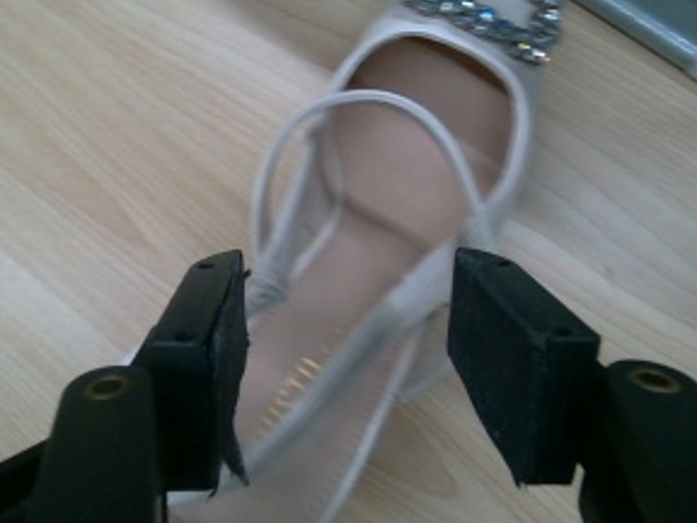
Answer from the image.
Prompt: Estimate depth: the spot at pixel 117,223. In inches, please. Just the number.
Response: 8.2

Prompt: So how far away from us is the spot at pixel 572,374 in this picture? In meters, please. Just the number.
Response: 0.073

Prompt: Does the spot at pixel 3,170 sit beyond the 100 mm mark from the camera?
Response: yes

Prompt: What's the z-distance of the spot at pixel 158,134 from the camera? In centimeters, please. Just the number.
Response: 21.2

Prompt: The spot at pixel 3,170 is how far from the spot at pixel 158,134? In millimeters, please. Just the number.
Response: 68

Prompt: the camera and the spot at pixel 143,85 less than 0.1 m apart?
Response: no

